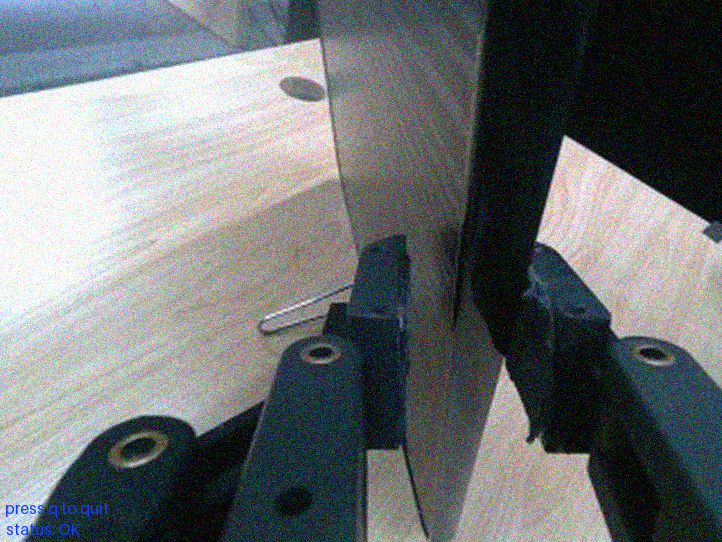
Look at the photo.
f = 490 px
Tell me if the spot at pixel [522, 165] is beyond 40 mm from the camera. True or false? true
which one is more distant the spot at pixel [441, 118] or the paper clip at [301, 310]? the paper clip at [301, 310]
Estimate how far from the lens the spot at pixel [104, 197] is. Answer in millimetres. 348 mm
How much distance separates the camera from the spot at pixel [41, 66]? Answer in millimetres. 1530 mm
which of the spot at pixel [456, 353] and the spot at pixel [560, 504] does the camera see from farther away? the spot at pixel [560, 504]
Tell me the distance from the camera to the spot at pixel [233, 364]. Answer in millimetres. 282 mm
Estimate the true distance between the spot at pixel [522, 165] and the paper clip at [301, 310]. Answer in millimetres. 258 mm
